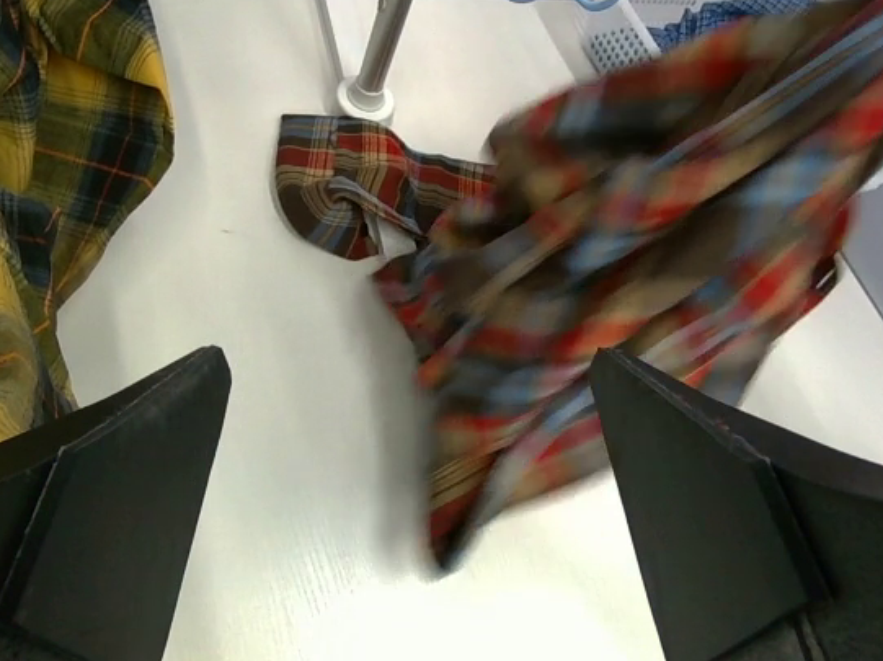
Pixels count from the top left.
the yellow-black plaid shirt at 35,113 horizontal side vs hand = left
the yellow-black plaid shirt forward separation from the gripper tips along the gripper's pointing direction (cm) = 21
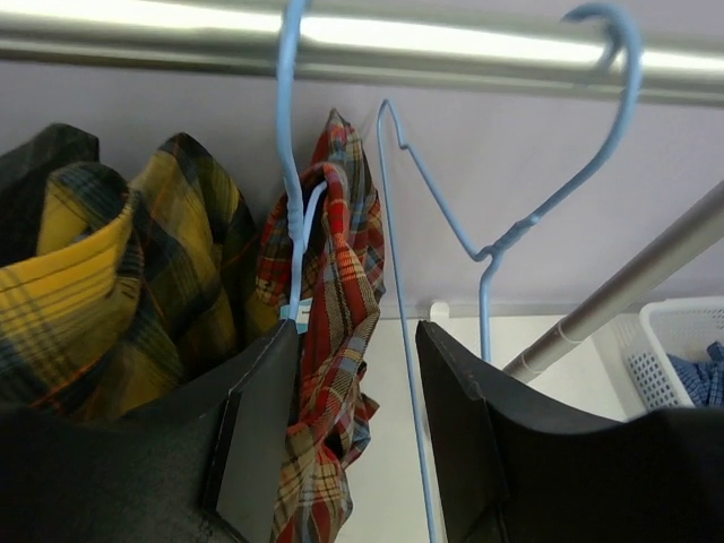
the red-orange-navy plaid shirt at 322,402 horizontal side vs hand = left
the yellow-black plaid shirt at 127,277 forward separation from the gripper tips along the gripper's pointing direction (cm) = 3
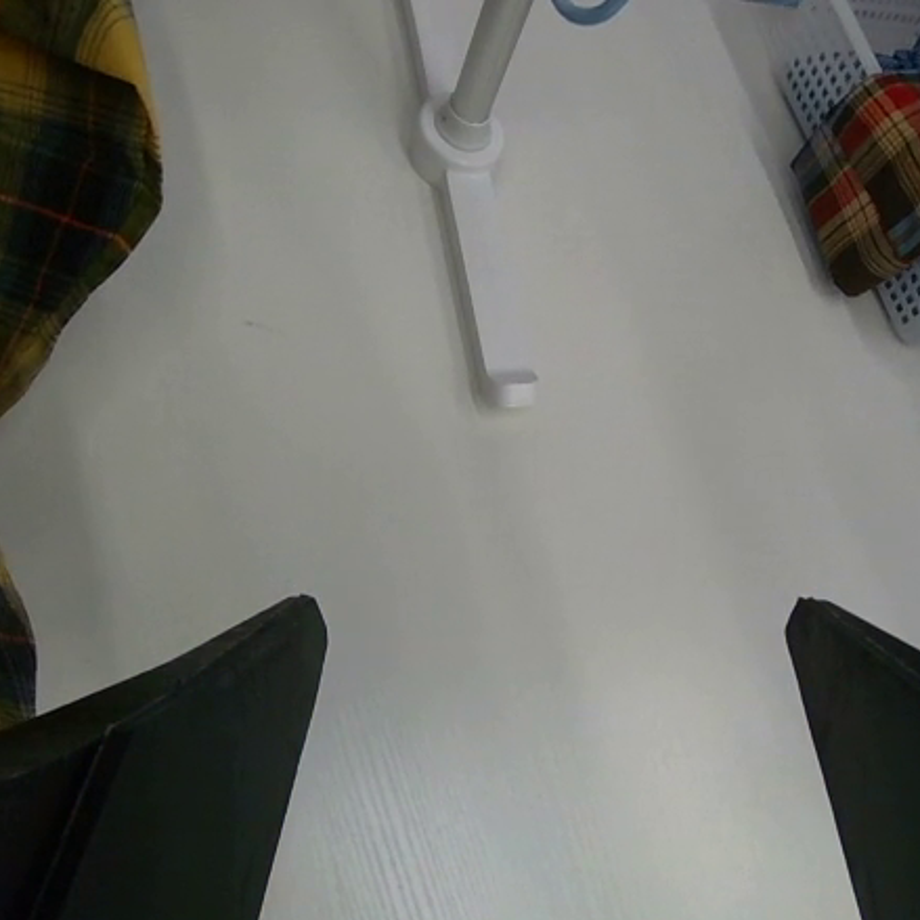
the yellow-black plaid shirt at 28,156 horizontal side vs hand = left
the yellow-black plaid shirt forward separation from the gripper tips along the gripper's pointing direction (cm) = 24
